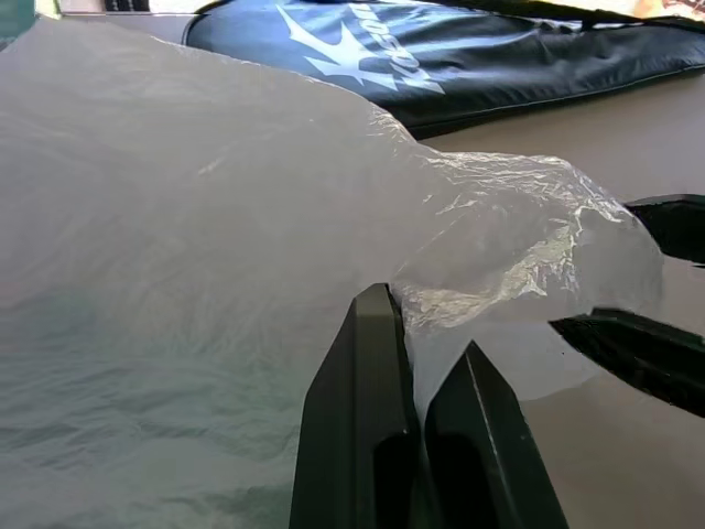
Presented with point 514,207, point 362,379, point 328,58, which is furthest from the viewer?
point 328,58

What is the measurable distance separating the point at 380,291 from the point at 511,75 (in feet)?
1.358

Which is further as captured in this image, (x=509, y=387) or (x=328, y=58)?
(x=328, y=58)

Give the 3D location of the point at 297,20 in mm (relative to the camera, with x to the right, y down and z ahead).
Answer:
(-52, -245, 426)

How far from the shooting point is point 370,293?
86mm

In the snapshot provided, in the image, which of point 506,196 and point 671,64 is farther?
point 671,64

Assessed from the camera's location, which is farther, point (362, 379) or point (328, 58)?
point (328, 58)

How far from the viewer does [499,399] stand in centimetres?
6.3

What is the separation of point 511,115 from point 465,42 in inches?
3.74

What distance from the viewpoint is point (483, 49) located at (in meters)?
0.439

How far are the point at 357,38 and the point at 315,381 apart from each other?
1.387 ft

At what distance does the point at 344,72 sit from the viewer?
0.373 meters

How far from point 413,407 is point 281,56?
381mm

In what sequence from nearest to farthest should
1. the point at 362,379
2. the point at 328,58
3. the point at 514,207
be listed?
the point at 362,379 → the point at 514,207 → the point at 328,58

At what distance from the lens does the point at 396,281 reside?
3.62 inches

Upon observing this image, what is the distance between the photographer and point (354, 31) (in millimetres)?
427

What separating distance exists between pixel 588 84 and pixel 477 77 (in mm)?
137

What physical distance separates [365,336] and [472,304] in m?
0.022

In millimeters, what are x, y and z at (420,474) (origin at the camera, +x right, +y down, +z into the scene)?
(10, 29, 62)

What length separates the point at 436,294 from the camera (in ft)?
0.276

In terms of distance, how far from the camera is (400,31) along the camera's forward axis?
436mm

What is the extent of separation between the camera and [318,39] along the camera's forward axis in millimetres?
406

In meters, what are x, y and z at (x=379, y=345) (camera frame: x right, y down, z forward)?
(0.004, 0.012, 0.070)
